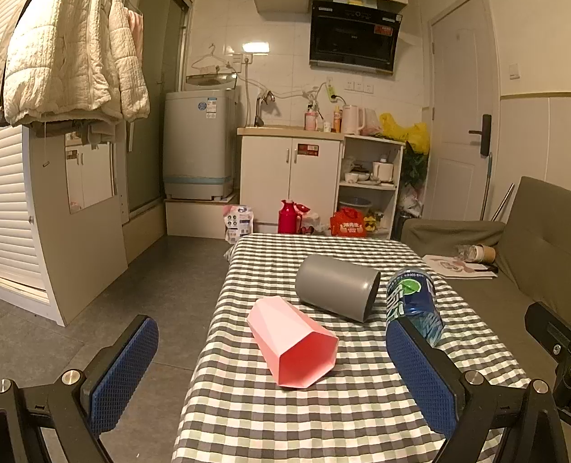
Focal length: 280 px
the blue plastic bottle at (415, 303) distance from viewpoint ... 28.3 centimetres
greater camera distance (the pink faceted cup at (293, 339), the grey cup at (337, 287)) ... The grey cup
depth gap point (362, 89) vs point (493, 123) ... 91.5 centimetres
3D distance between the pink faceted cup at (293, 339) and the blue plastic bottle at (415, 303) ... 15.1 centimetres
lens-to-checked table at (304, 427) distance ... 19.5 centimetres
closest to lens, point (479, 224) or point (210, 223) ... Point (479, 224)
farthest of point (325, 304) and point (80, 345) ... Point (80, 345)
